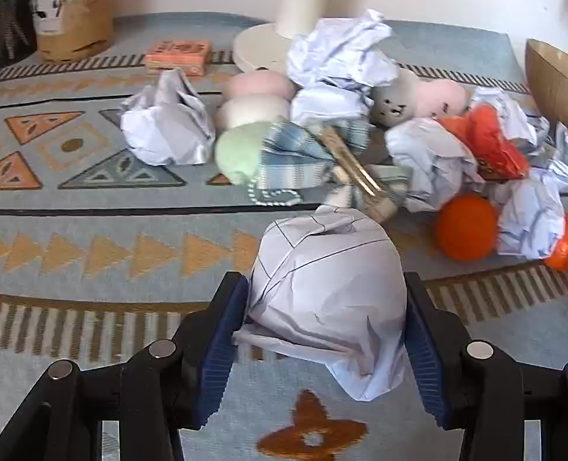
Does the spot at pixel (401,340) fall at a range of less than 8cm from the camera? No
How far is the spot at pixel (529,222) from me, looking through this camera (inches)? 6.4in
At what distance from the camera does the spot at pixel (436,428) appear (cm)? 13.2cm
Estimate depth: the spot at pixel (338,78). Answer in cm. 20.6cm
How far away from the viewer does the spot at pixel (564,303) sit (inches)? 6.9in
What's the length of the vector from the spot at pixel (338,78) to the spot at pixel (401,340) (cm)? 16.4cm
